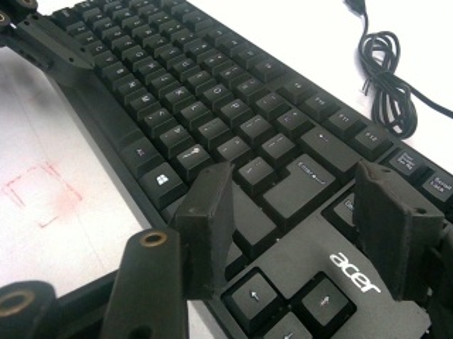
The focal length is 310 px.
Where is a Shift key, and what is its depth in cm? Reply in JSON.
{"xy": [299, 194], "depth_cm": 14.2}
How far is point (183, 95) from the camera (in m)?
0.19
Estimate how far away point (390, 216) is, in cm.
7.8
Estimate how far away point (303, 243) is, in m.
0.13
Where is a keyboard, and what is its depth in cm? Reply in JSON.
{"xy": [191, 102], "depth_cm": 18.6}
